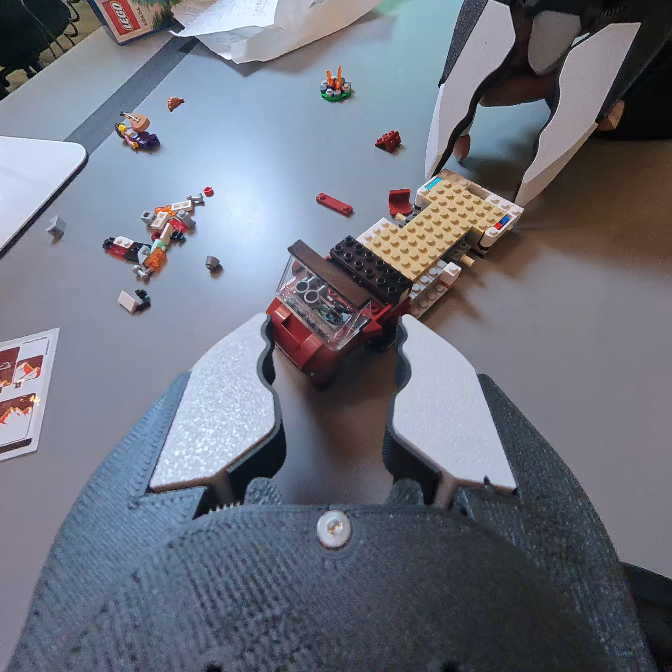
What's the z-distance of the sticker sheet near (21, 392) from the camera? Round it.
Roughly 0.18 m from the viewpoint.
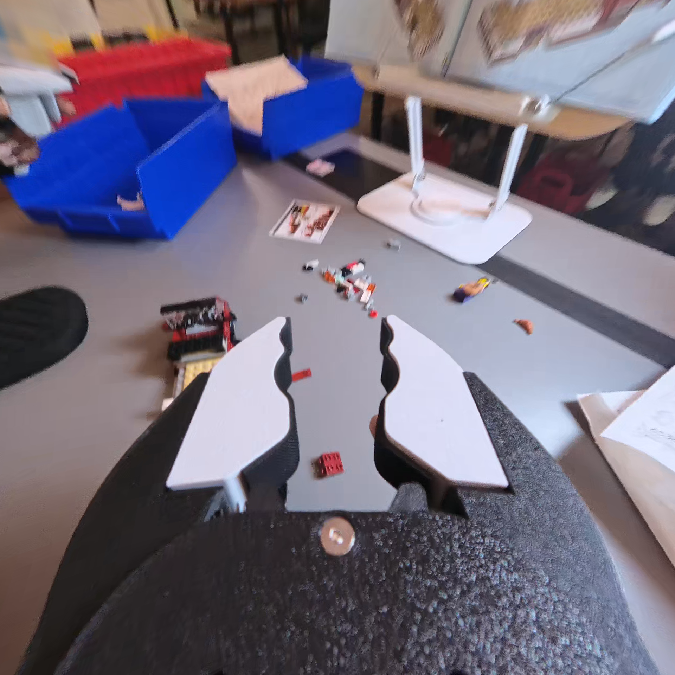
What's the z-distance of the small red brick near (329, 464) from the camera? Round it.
Roughly 0.22 m from the viewpoint.
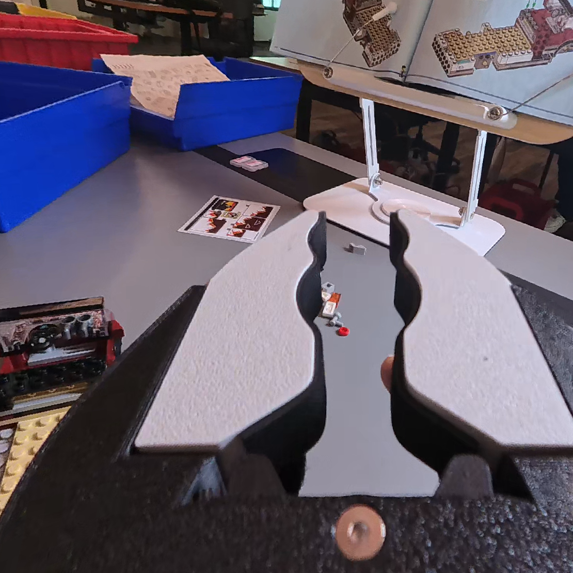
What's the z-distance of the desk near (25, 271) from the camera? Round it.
Roughly 0.38 m from the viewpoint.
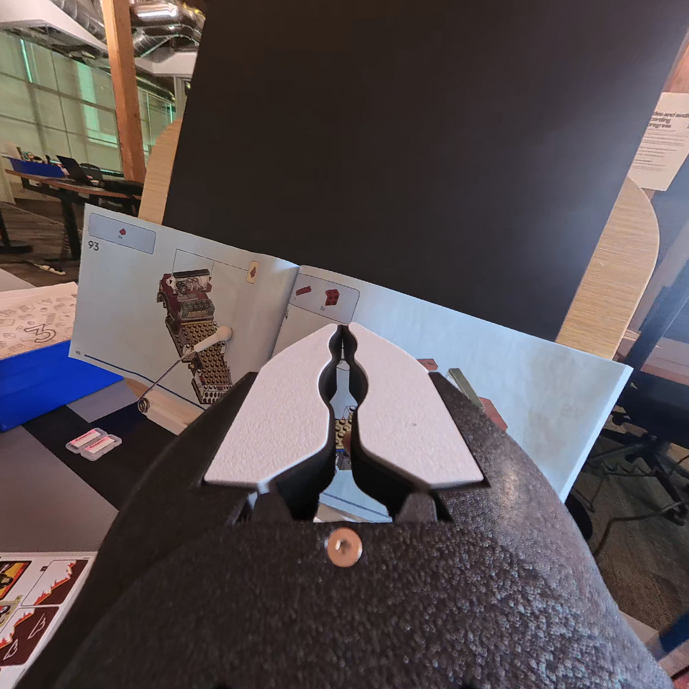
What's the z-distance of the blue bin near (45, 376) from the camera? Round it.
Roughly 0.37 m from the viewpoint.
